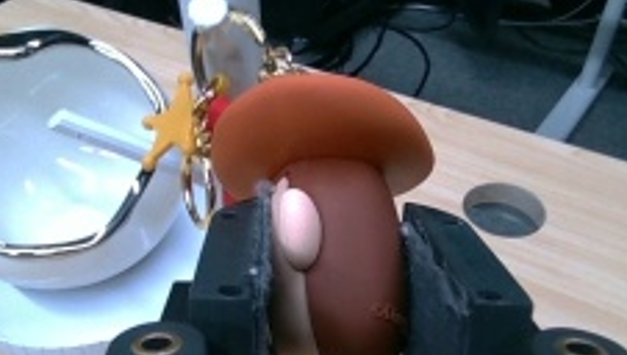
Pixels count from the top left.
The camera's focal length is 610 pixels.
Tell me the distance from the viewpoint to the cowboy figurine keychain seen at (328, 262). [inches] 3.6 inches
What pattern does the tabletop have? The tabletop has a light wood grain pattern.
What is the distance between the camera and the surface at (206, 281), in inches? 3.0 inches
Of the surface at (559, 309) and the surface at (611, 145), which lies nearer to the camera? the surface at (559, 309)
What's the distance from my viewpoint to the surface at (170, 189), in inches? 11.9 inches
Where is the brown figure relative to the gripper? The brown figure is between the gripper's two black jaws.
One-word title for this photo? Gripped
